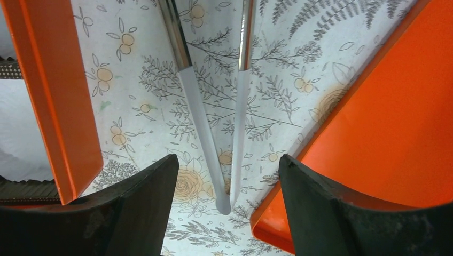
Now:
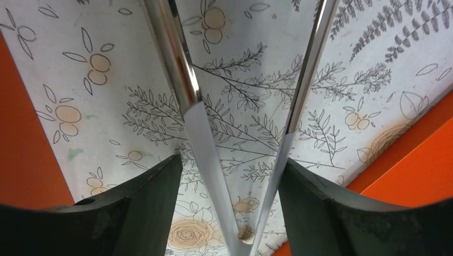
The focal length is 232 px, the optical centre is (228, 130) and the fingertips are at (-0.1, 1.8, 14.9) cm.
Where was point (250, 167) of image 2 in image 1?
[227, 121]
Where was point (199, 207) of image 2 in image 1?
[191, 157]
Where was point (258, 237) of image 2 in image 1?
[238, 188]
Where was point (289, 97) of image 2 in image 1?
[250, 65]
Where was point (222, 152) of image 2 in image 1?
[207, 108]
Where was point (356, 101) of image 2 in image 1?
[299, 69]
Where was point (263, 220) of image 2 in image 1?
[239, 172]
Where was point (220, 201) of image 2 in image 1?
[209, 154]
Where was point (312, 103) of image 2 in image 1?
[267, 70]
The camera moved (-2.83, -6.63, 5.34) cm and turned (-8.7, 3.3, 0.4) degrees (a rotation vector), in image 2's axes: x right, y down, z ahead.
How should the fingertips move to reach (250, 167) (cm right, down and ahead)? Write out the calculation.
Same point in image 1: (227, 121)
Lens distortion: small
Without the rotation = (227, 121) rotated by (8.7, -3.3, -0.4) degrees = (213, 85)
Shift in y = 85 − 167 = -82 px
Pixels from centre = 85 − 130 = -45 px
Depth = (focal length × move down − pixels from centre × move ahead) / shift = (232 × (-6.63) − (-45) × 5.34) / (-82) = (-1538.16 − (-240.3)) / (-82) = -1297.86 / (-82) = 15.8 cm
Right of the camera = (x − centre x) × depth / focal length = (250 − 228) × 15.8 / 232 = 1.5 cm
Down from the camera = (y − centre y) × depth / focal length = (167 − 130) × 15.8 / 232 = 2.5 cm
Offset = (right, down, depth) − fingertips = (1.5, 2.5, 15.8) − (-0.1, 1.8, 14.9) = (1.6, 0.7, 0.9) cm
Is that point where the fingertips would close? maybe
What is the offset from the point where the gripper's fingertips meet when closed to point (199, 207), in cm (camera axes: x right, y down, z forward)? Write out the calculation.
Same point in image 1: (191, 157)
Lens distortion: small
Without the rotation = (191, 157) rotated by (8.7, -3.3, -0.4) degrees = (177, 122)
Shift in y = 122 − 207 = -85 px
Pixels from centre = 122 − 130 = -8 px
Depth = (focal length × move down − pixels from centre × move ahead) / shift = (232 × (-6.63) − (-8) × 5.34) / (-85) = (-1538.16 − (-42.72)) / (-85) = -1495.44 / (-85) = 17.6 cm
Right of the camera = (x − centre x) × depth / focal length = (199 − 228) × 17.6 / 232 = -2.2 cm
Down from the camera = (y − centre y) × depth / focal length = (207 − 130) × 17.6 / 232 = 5.8 cm
Offset = (right, down, depth) − fingertips = (-2.2, 5.8, 17.6) − (-0.1, 1.8, 14.9) = (-2.1, 4.0, 2.7) cm
Is that point where the fingertips would close? no
